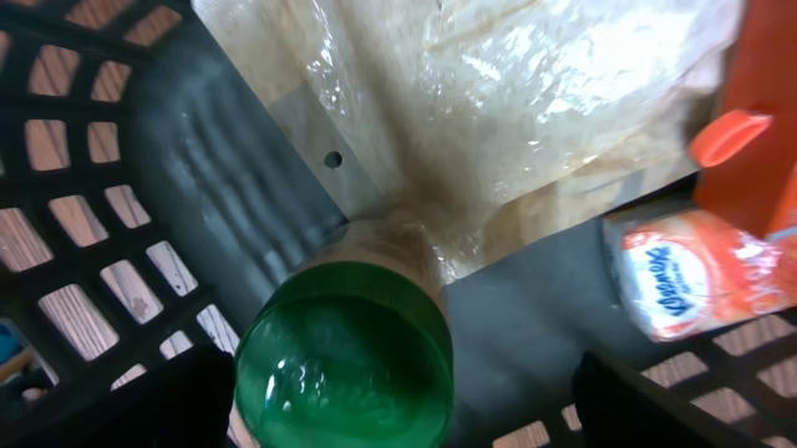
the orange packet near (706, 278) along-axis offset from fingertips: 5.9 centimeters
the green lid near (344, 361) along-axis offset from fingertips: 1.1 centimeters
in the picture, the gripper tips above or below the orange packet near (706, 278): Below
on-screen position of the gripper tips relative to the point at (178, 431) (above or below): Above
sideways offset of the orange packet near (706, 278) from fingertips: Right: 11.8 centimeters
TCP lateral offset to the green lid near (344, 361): Left: 1.4 centimeters
